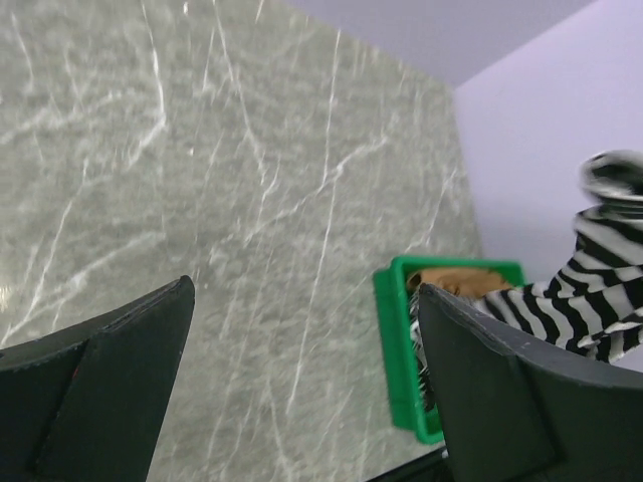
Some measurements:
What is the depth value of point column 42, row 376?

70 millimeters

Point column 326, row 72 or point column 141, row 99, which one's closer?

point column 141, row 99

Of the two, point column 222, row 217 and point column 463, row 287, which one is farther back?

point column 463, row 287

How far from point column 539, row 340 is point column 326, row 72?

627 millimeters

